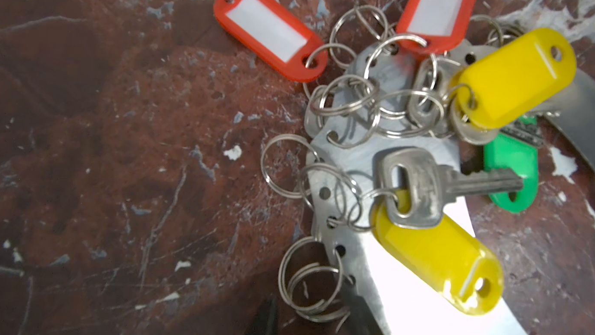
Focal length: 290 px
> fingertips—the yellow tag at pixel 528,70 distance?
10.7cm
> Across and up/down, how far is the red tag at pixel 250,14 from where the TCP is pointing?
left by 2.2cm / up by 8.1cm
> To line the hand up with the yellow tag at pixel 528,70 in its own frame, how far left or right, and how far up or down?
right by 7.5cm / up by 6.6cm
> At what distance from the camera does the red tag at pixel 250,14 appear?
10.9cm
